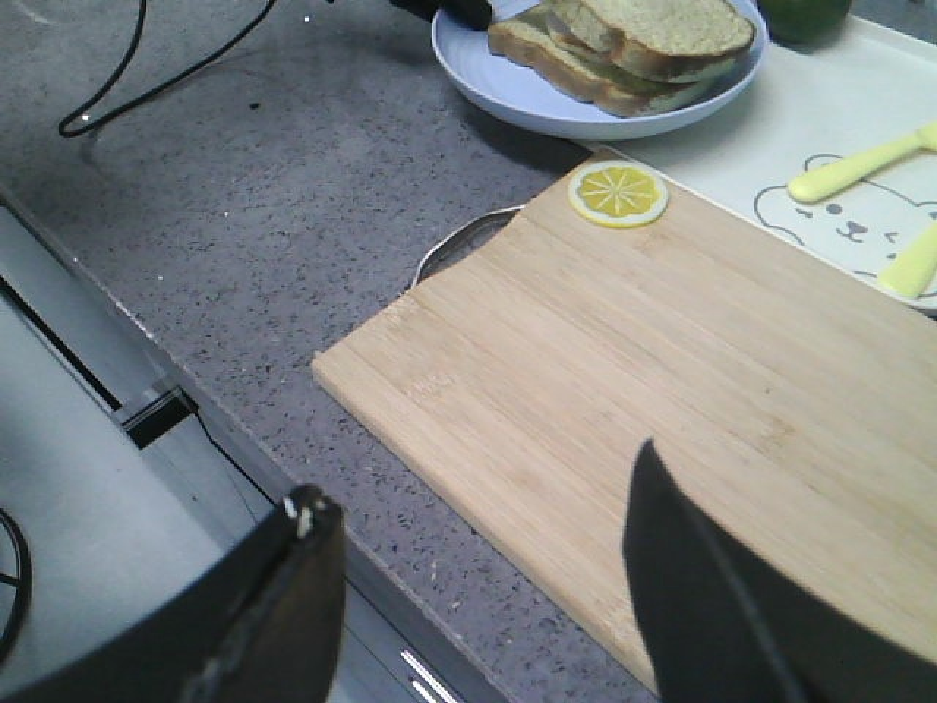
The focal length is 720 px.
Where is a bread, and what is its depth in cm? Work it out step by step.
Location: (662, 40)
Edge pixels: (560, 41), (751, 41)
Apparent span = 751 − 560 = 191 px
Real span ≈ 12.3 cm
Depth = focal length × real span ÷ apparent span = 720 × 12.3 ÷ 191 = 46.4 cm
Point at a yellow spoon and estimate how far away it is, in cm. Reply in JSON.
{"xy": [811, 186], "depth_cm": 44.5}
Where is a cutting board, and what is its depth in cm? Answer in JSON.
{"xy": [519, 377], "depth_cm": 34.9}
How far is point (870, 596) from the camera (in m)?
0.28
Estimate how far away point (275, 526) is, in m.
0.10
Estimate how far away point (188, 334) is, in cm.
38.9
